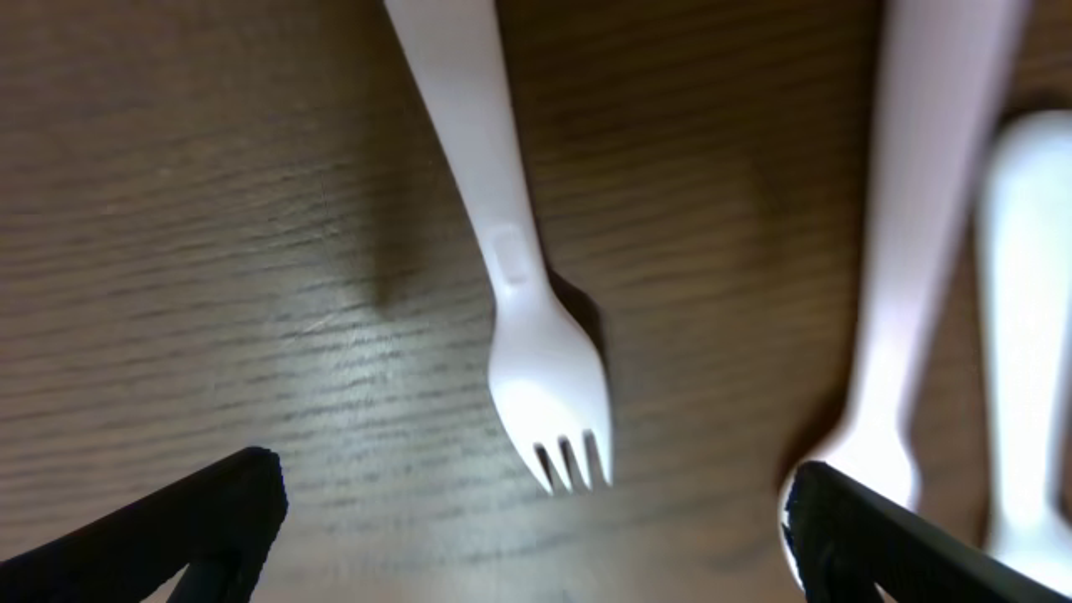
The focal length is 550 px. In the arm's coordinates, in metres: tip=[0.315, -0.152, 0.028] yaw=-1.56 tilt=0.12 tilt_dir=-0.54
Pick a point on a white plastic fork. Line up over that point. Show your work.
White plastic fork: pixel (545, 367)
Where the gripper would land: (521, 396)
Gap right in the image ≈ 0.005 m
Gap up in the image ≈ 0.008 m
Image right, in the arm's axes = (cos(yaw), sin(yaw)) = (cos(-1.56), sin(-1.56)) = (0.011, -1.000)
Image up, in the arm's axes = (-sin(yaw), cos(yaw)) = (1.000, 0.011)
Move = gap right * image right + gap up * image up = 0.005 * (0.011, -1.000) + 0.008 * (1.000, 0.011) = (0.008, -0.005) m
Target = tip + move = (0.315, -0.152) + (0.008, -0.005) = (0.323, -0.157) m
Distance to move = sqrt(0.008^2 + (-0.005)^2) = 0.009 m
Lined up to begin with (within 0.02 m)? 0.009 < 0.02, so yes
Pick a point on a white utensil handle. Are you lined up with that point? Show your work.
White utensil handle: pixel (444, 27)
Where the gripper would land: (521, 396)
Gap right in the image ≈ -0.015 m
Gap up in the image ≈ 0.080 m
Image right, in the arm's axes = (cos(yaw), sin(yaw)) = (cos(-1.56), sin(-1.56)) = (0.011, -1.000)
Image up, in the arm's axes = (-sin(yaw), cos(yaw)) = (1.000, 0.011)
Move = gap right * image right + gap up * image up = -0.015 * (0.011, -1.000) + 0.080 * (1.000, 0.011) = (0.080, 0.016) m
Target = tip + move = (0.315, -0.152) + (0.080, 0.016) = (0.395, -0.136) m
Distance to move = sqrt(0.080^2 + 0.016^2) = 0.082 m
Lined up (within 0.02 m)? 0.082 >= 0.02, so no
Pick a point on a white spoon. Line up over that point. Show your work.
White spoon: pixel (1025, 211)
Where the gripper would land: (521, 396)
Gap right in the image ≈ 0.113 m
Gap up in the image ≈ 0.045 m
Image right, in the arm's axes = (cos(yaw), sin(yaw)) = (cos(-1.56), sin(-1.56)) = (0.011, -1.000)
Image up, in the arm's axes = (-sin(yaw), cos(yaw)) = (1.000, 0.011)
Move = gap right * image right + gap up * image up = 0.113 * (0.011, -1.000) + 0.045 * (1.000, 0.011) = (0.046, -0.113) m
Target = tip + move = (0.315, -0.152) + (0.046, -0.113) = (0.361, -0.265) m
Distance to move = sqrt(0.046^2 + (-0.113)^2) = 0.122 m
Lined up to begin with (within 0.02 m)? 0.122 >= 0.02, so no
